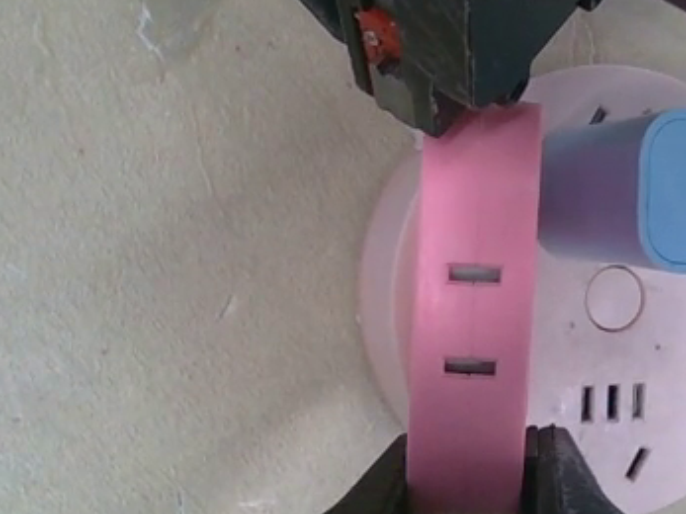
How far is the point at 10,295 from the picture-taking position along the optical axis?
0.601 ft

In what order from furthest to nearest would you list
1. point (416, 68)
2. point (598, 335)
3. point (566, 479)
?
point (598, 335)
point (566, 479)
point (416, 68)

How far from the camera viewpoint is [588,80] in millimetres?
193

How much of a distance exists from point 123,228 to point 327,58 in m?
0.06

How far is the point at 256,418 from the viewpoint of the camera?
0.632 feet

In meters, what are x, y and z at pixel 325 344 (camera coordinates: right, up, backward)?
(-0.003, -0.020, -0.194)

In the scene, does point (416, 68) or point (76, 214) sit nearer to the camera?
point (416, 68)

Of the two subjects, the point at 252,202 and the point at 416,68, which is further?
the point at 252,202

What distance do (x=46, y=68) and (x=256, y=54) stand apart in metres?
0.04

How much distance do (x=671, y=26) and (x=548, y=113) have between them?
0.05 metres

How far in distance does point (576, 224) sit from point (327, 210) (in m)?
0.06

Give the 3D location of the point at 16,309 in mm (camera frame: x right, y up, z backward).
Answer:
(-62, -11, -184)

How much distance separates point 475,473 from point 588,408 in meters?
0.07

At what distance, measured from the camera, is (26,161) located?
18.3cm

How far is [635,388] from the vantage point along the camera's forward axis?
17.9cm

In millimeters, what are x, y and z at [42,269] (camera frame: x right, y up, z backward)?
(-57, -3, -184)

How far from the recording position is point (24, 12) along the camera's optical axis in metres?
0.18

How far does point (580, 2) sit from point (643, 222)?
43 mm

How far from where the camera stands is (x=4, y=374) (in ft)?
0.60

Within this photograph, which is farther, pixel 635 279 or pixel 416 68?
pixel 635 279

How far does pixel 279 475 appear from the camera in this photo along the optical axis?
0.19m

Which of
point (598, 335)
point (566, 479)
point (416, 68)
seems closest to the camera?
point (416, 68)

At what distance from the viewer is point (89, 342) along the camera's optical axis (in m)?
0.19
